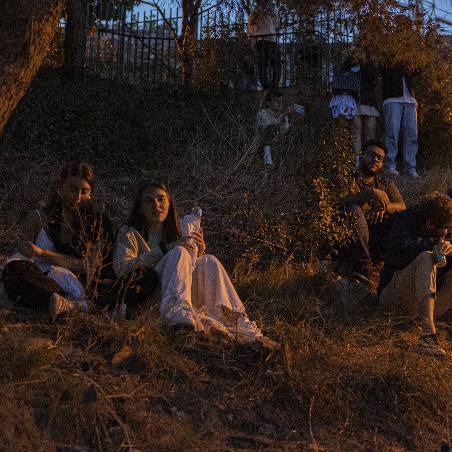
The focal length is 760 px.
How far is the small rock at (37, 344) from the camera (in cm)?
393.6
